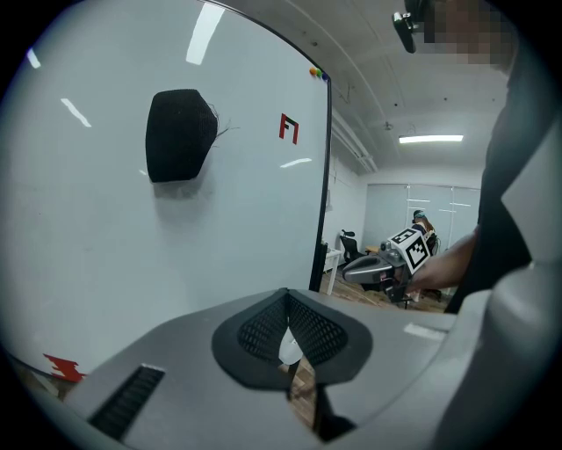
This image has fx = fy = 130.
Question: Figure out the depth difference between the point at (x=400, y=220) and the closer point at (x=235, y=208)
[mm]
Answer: 2341 mm

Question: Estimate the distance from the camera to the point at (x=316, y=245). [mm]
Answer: 344 mm

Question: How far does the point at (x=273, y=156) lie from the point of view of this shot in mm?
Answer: 229 mm

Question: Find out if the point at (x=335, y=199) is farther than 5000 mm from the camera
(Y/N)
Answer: N

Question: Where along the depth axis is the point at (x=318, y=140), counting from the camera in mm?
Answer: 303 mm

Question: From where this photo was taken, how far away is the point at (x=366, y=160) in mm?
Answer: 2606 mm

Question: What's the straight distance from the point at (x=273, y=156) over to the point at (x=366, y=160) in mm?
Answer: 3369 mm

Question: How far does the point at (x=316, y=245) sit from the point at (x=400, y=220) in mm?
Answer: 3498 mm

